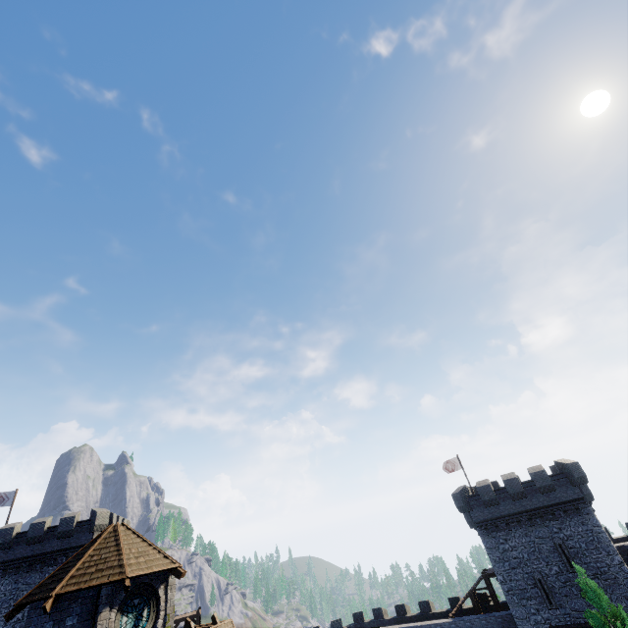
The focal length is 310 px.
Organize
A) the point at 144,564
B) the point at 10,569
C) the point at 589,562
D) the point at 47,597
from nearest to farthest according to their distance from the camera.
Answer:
the point at 47,597, the point at 144,564, the point at 589,562, the point at 10,569

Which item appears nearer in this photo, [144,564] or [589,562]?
[144,564]

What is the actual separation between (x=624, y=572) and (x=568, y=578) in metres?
3.99

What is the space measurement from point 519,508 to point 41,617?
35.3 metres

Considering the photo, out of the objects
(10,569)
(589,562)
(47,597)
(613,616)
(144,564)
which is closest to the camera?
(47,597)

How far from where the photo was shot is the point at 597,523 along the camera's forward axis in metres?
27.1

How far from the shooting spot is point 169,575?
14.4 m

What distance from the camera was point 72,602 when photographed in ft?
39.2

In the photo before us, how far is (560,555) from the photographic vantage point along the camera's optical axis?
1076 inches

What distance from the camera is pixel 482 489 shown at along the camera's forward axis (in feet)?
103

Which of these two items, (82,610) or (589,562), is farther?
(589,562)

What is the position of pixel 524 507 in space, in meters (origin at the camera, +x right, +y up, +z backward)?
(19.77, -18.21, -29.50)

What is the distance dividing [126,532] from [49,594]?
137 inches

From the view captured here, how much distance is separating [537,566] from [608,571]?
16.4 ft

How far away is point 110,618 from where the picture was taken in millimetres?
12062

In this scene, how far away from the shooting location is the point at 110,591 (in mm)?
12391

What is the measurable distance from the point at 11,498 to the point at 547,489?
178ft

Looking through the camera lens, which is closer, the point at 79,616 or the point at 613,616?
the point at 79,616

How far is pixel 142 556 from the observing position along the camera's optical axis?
14.0 m

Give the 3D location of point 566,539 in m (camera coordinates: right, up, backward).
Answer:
(22.20, -19.79, -27.59)

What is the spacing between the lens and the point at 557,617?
85.4ft

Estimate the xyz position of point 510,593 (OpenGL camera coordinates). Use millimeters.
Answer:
(17544, -24894, -28000)

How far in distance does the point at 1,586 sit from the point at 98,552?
28.8 m
